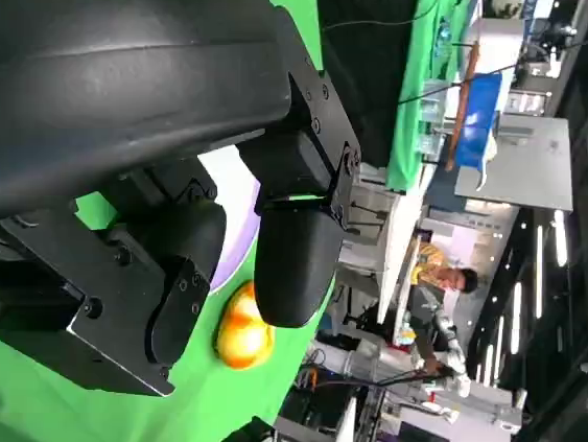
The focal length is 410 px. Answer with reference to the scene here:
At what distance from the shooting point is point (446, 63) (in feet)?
3.69

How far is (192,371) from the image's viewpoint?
0.41 meters

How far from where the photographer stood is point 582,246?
4739mm

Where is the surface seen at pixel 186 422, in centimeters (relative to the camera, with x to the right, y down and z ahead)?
(-11.1, 20.9, 41.8)

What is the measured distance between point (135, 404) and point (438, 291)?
2.65 m

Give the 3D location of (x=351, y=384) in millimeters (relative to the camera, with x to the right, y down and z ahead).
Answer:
(386, 1099, 2729)

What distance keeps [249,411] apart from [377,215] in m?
2.91

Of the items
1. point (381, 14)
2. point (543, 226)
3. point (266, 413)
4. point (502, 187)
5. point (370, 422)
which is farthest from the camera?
point (543, 226)

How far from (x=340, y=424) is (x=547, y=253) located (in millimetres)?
4828

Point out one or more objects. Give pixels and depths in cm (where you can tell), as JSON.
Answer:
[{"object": "person", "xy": [431, 275], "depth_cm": 274.3}, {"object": "plate", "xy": [233, 218]}]

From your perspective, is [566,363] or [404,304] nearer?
[404,304]

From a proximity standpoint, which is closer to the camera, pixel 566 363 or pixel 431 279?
pixel 431 279

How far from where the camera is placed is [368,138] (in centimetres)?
104.4

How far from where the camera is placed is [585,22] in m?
5.28

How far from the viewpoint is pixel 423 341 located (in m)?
2.73

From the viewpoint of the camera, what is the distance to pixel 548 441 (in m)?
4.34

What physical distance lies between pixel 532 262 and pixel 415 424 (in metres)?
3.33

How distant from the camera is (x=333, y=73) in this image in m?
0.97
